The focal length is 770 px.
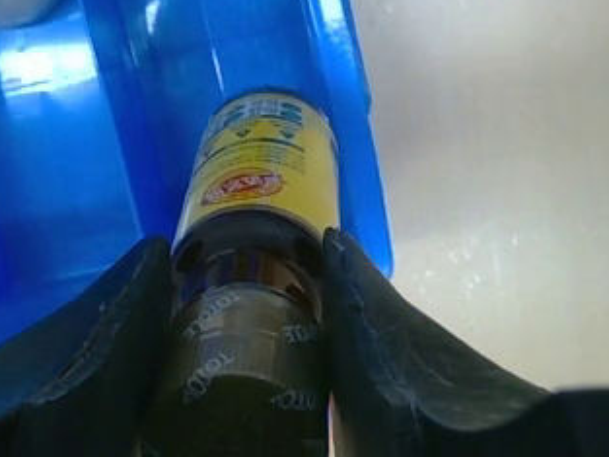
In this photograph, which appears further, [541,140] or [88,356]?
[541,140]

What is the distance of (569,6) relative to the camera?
1.076ft

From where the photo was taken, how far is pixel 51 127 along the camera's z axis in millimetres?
339

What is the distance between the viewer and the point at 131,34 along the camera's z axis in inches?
12.92

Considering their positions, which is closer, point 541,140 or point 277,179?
point 277,179

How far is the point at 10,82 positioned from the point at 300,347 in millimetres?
287

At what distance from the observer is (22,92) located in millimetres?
335

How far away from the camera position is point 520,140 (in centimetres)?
34.3

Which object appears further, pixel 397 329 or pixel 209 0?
pixel 209 0

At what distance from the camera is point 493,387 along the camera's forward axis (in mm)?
84

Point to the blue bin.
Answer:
(86, 69)

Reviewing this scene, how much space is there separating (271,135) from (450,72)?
172 mm

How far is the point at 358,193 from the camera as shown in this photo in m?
0.264

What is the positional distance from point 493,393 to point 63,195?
0.296 meters

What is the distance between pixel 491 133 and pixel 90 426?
0.320 m

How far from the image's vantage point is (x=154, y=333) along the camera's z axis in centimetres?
9.5

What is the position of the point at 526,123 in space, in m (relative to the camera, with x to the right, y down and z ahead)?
(0.098, -0.047, 0.341)

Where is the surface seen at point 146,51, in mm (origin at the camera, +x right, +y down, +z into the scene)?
(-69, -78, 330)
